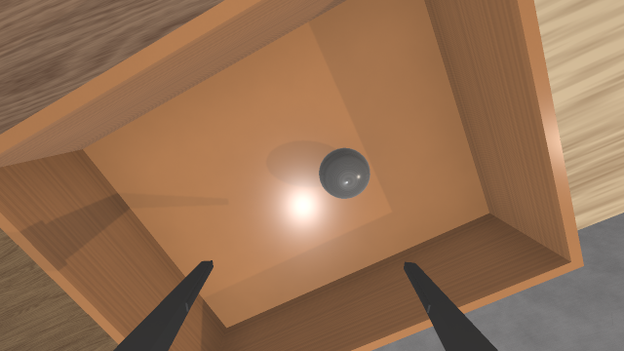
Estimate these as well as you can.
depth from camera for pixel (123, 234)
About 198 mm from the camera.
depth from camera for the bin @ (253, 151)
About 204 mm from the camera.
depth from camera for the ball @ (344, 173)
About 172 mm from the camera.
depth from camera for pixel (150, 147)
About 200 mm from the camera.
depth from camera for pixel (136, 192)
About 211 mm from the camera.
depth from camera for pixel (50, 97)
About 189 mm from the camera.
